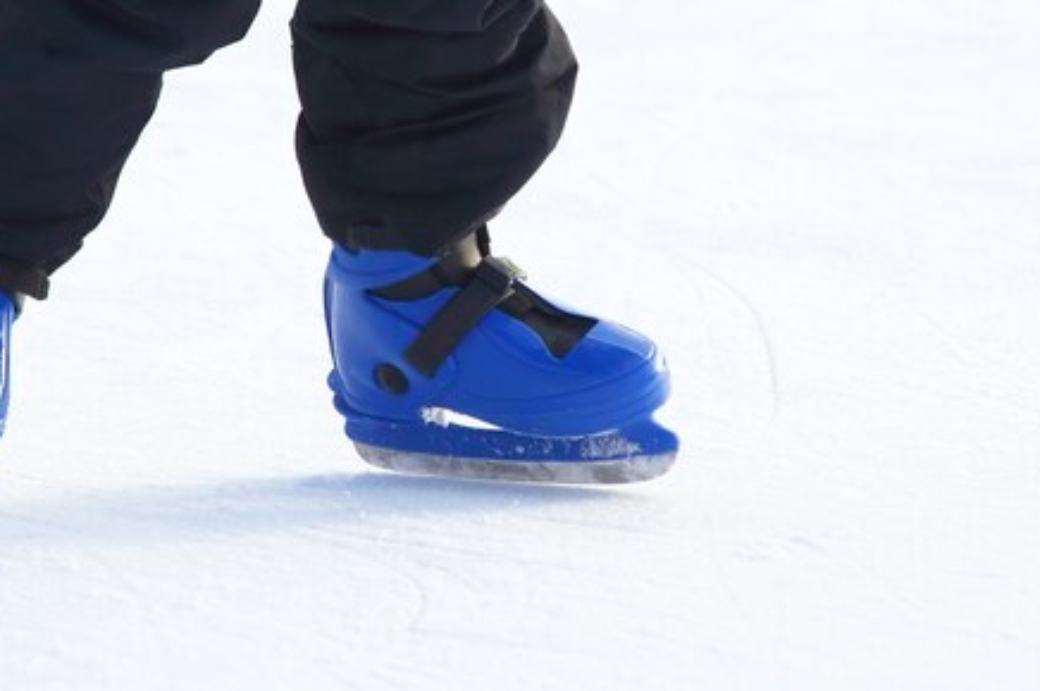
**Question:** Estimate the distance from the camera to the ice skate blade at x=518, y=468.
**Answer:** 2.9 m

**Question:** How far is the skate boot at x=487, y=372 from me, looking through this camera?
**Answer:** 2.9 m

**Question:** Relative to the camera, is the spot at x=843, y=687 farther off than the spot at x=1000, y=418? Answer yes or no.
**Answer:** No

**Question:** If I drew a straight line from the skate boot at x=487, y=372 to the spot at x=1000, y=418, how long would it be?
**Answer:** 0.4 m

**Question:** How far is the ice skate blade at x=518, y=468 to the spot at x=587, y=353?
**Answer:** 0.1 m

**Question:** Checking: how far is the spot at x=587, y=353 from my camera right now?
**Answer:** 2.9 m

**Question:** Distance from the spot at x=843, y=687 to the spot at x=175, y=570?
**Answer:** 0.5 m

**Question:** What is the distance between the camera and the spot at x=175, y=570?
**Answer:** 2.7 m

